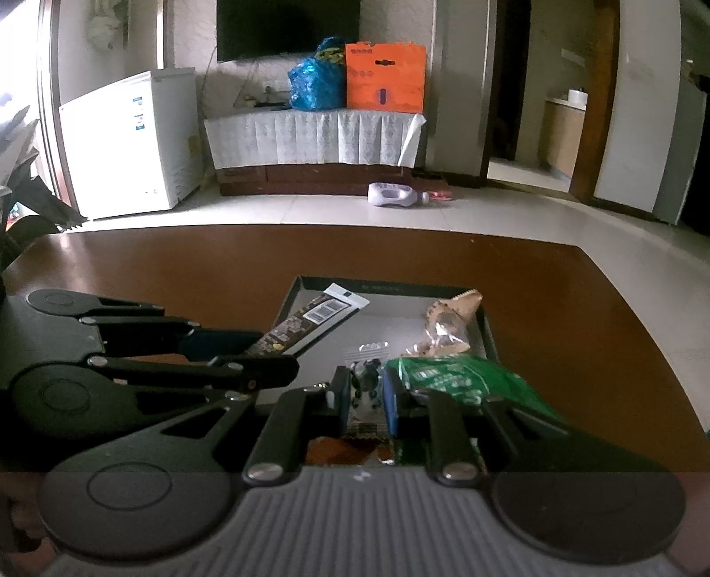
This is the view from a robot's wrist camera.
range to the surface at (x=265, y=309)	33 centimeters
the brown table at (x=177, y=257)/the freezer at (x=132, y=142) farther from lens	the freezer
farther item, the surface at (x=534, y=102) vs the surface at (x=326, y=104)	the surface at (x=534, y=102)
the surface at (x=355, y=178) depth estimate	172 centimeters
